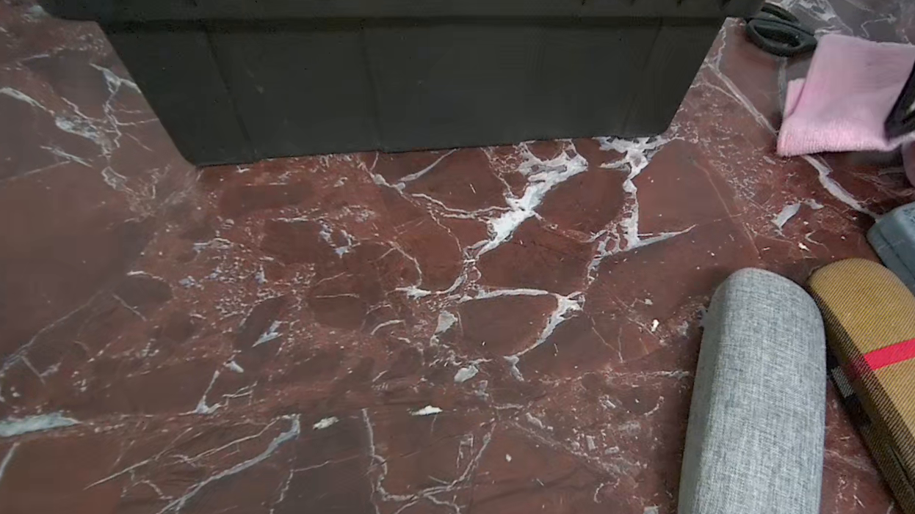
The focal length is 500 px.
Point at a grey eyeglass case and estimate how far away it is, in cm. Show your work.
Pixel: (751, 468)
Opposite edges: (687, 426), (822, 440)
Apparent span = sqrt((822 - 687)^2 + (440 - 426)^2) = 136 px
Actual span: about 6.4 cm
Distance from the camera = focal length * actual span / apparent span = 500 * 6.4 / 136 = 23.5 cm
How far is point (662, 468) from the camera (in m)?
0.262
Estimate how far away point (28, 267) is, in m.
0.263
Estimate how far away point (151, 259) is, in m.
0.275
